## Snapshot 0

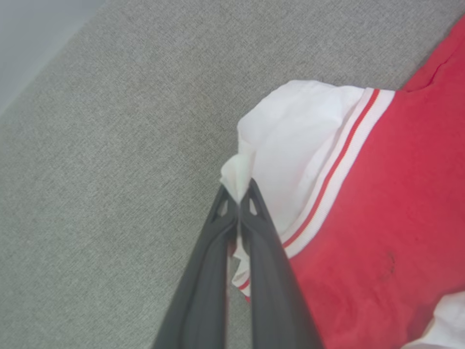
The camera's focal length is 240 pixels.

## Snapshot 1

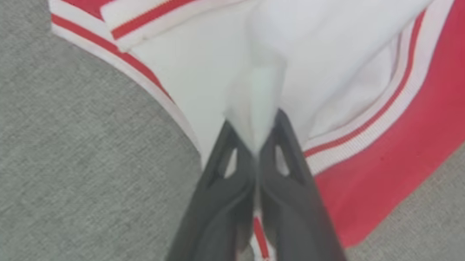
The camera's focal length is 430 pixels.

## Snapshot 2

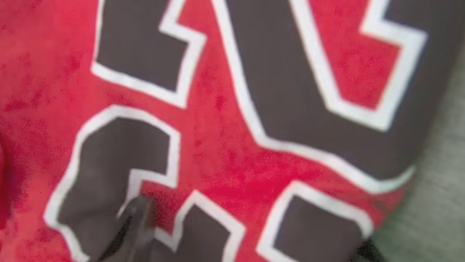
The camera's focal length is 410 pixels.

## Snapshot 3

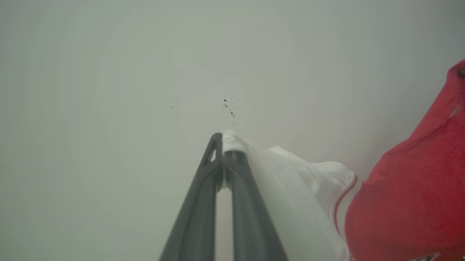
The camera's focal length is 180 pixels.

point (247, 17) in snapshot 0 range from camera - 16.4cm
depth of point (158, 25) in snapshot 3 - 37.4cm
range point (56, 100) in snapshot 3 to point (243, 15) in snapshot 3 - 45.3cm
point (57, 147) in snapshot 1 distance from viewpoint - 19.4cm
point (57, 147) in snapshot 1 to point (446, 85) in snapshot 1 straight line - 17.8cm
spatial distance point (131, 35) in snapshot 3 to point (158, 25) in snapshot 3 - 6.1cm
